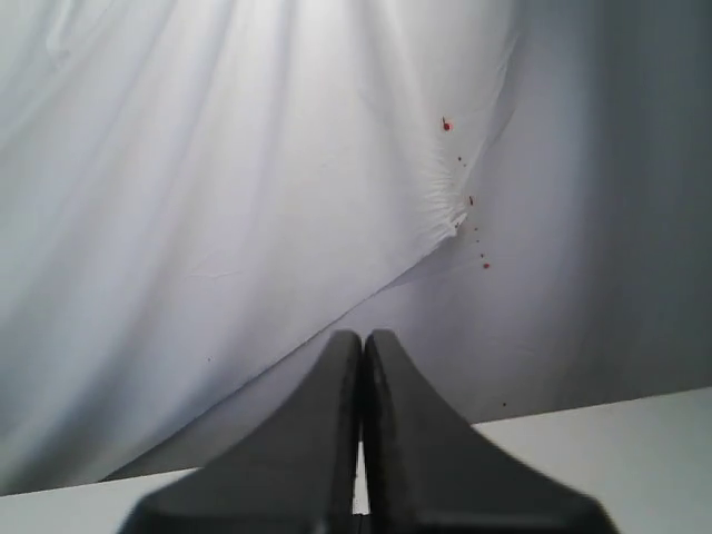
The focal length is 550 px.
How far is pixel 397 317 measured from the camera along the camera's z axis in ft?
3.26

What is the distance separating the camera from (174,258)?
100.9 cm

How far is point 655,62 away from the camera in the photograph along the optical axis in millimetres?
872

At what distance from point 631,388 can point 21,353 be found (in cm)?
111.8

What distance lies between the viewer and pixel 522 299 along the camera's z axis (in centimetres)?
96.9

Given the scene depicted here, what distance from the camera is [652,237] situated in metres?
0.93

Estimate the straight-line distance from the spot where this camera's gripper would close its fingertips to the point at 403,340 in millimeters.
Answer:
895

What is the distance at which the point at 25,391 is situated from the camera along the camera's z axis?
41.71 inches

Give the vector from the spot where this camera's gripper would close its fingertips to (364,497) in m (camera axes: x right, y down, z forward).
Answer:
(0.008, 0.243, 0.485)

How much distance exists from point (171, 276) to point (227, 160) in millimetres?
240

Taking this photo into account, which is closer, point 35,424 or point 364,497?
point 364,497

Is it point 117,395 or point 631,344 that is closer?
point 631,344

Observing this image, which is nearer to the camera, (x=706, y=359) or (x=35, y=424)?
(x=706, y=359)

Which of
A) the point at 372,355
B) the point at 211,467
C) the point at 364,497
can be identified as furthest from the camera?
the point at 364,497

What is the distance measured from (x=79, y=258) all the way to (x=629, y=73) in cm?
99.0

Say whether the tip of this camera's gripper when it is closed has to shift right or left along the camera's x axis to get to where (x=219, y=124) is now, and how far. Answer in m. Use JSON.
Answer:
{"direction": "left", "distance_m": 0.237}

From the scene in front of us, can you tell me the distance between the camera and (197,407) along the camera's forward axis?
3.443 feet

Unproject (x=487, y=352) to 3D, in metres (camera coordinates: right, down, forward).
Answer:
(0.238, 0.192, 0.986)

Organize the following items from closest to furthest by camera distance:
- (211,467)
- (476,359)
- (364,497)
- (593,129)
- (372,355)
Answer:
(211,467) < (372,355) < (364,497) < (593,129) < (476,359)

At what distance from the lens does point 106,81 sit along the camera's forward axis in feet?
3.09

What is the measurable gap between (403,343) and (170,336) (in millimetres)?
435

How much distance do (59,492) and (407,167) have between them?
2.358 ft

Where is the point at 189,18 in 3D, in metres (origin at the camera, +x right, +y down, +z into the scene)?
(-0.272, -0.373, 0.909)

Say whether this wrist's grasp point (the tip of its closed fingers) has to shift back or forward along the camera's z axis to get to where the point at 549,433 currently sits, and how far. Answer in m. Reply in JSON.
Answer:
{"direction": "forward", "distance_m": 0.530}

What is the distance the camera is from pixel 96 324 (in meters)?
1.03

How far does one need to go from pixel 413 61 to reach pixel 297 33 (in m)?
0.20

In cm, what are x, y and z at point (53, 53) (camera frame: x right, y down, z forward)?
(-51.5, -32.7, 94.6)
